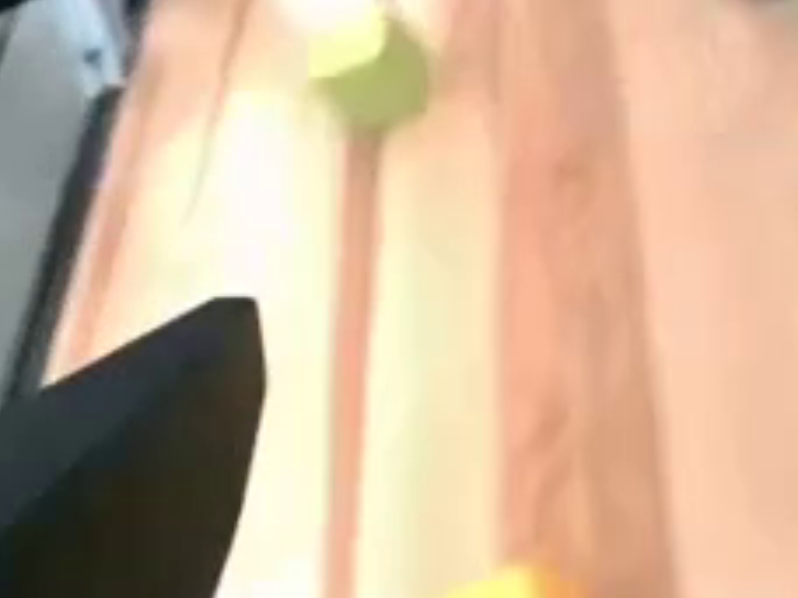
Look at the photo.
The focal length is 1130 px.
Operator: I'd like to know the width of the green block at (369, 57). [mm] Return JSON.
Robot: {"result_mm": 38}
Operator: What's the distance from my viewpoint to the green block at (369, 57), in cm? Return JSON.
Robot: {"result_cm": 38.9}
